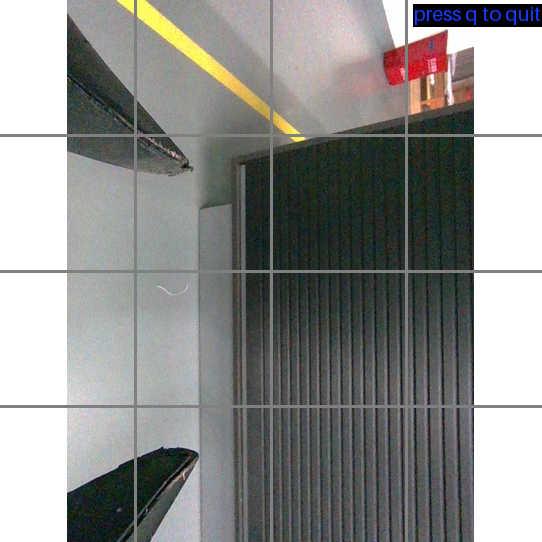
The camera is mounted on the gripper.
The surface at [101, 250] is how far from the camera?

Approximately 26.8 inches.

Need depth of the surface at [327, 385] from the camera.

Approximately 27.3 inches.

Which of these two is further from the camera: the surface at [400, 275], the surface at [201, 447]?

The surface at [201, 447].

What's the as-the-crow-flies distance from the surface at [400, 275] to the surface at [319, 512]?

Approximately 20.1 inches.

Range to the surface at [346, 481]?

Approximately 26.5 inches.

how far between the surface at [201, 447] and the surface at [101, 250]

Approximately 22.7 inches.

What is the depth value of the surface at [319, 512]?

Approximately 27.4 inches.

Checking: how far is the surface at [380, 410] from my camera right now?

Approximately 25.3 inches.

